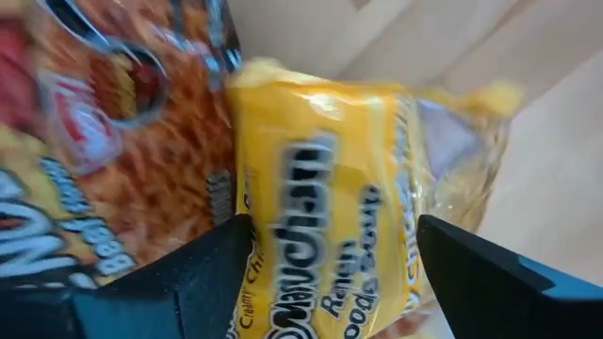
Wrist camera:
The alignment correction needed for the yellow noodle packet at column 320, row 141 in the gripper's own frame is 0.005 m left and 0.033 m up.
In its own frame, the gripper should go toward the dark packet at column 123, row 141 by 0.062 m left and 0.034 m up.
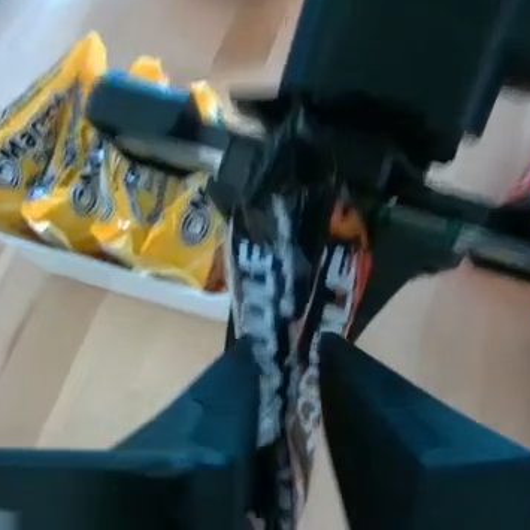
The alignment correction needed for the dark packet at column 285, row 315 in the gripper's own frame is 0.000 m left and 0.009 m up.
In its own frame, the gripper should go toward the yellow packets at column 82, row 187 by 0.106 m left and 0.001 m up.
